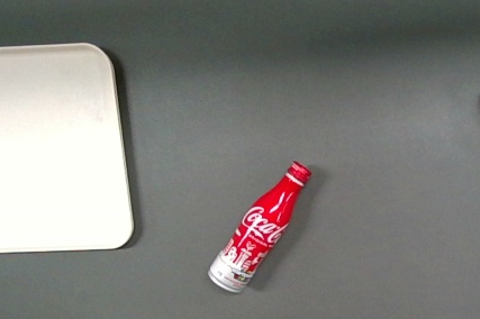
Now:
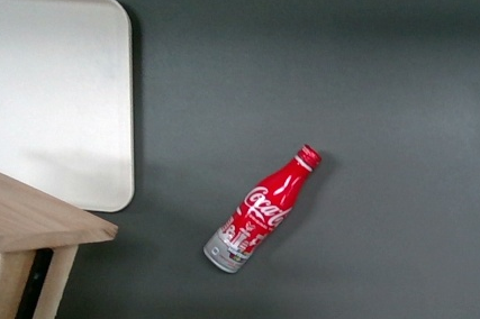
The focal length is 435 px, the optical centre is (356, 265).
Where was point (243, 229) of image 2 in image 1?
[244, 249]
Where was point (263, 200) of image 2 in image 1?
[260, 219]
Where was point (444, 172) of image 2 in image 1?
[430, 171]
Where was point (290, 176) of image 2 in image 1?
[283, 193]
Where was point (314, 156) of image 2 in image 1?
[304, 171]
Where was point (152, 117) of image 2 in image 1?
[143, 152]
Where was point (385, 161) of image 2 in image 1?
[371, 168]
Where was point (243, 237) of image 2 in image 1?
[245, 257]
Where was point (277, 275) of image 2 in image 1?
[281, 290]
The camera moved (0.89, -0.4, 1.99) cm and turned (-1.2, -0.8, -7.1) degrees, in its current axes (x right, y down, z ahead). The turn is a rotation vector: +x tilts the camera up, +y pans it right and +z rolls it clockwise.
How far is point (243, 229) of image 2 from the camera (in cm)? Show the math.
Same point in image 1: (244, 249)
Lens distortion: small
With the camera's turn undone = (244, 249) rotated by (1.2, 0.8, 7.1) degrees = (254, 227)
Shift in x = 254 - 243 = 11 px
Pixels from centre = 254 - 356 = -102 px
Depth = (focal length * move right - pixels from centre * move ahead) / shift = (435 * 0.89 - (-102) * 1.99) / 11 = (387.15 - (-202.98)) / 11 = 590.13 / 11 = 53.6 cm
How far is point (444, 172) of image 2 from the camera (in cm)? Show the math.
Same point in image 1: (430, 171)
Lens distortion: small
With the camera's turn undone = (430, 171) rotated by (1.2, 0.8, 7.1) degrees = (448, 172)
Shift in x = 448 - 444 = 4 px, too small to triangulate
Depth by eye: about 56.2 cm
